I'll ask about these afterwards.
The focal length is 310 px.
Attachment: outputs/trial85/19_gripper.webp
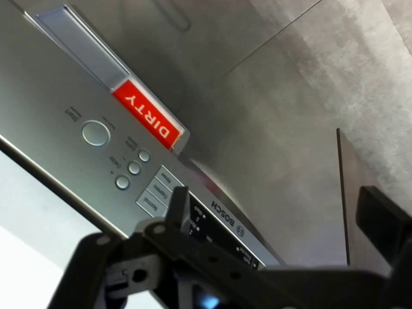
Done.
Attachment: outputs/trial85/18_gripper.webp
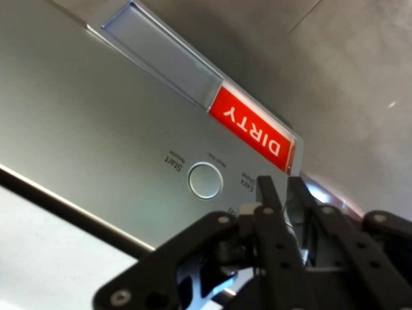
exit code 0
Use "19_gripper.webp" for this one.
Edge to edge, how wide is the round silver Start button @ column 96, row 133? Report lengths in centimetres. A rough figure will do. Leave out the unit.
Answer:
2
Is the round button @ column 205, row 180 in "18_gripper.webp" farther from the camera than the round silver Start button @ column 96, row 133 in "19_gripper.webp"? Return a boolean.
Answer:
False
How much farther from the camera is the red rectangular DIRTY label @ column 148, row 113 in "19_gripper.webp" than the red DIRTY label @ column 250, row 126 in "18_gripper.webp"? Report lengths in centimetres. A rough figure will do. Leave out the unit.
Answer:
7
